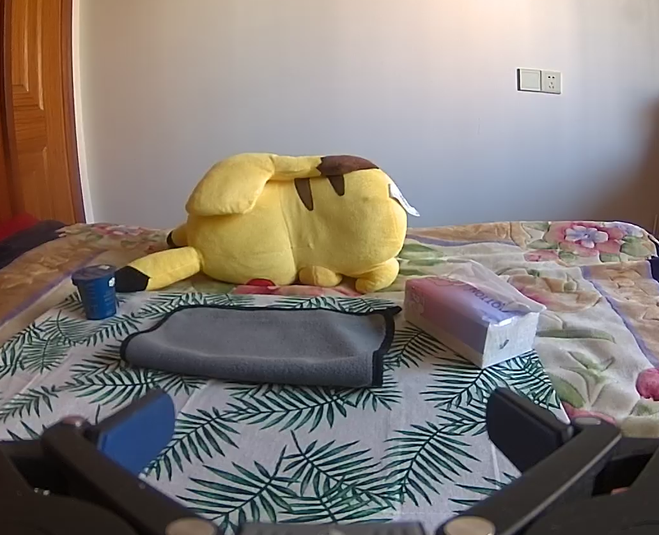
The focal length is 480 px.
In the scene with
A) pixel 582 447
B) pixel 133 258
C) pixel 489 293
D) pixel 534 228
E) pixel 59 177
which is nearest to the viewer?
pixel 582 447

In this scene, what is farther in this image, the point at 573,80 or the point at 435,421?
the point at 573,80

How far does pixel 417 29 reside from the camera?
1.581 metres

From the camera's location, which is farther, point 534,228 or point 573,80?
point 573,80

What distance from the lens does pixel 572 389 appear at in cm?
46.8

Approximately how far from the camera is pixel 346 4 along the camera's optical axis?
5.226ft

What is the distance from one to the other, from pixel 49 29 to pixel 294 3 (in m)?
1.067

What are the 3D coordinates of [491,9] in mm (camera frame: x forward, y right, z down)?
(1508, 599, -968)

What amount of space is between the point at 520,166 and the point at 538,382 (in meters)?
1.413

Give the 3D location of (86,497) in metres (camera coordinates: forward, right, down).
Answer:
(0.066, -0.041, 0.039)

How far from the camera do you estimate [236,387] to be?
467 millimetres

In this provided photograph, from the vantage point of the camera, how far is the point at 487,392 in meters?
0.449

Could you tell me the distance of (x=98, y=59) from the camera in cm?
179.0

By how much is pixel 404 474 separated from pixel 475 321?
206 millimetres

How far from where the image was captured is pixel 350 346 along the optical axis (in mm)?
511

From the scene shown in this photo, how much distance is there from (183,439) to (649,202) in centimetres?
193.1

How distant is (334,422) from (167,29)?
1.857m

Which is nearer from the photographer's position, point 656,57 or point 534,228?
point 534,228

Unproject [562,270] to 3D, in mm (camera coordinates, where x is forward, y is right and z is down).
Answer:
(825, 443, 3)

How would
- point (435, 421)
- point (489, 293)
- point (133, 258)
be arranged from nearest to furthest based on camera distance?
1. point (435, 421)
2. point (489, 293)
3. point (133, 258)

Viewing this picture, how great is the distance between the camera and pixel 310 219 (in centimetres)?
78.7

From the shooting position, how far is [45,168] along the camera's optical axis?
169.8 cm

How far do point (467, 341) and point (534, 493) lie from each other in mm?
464
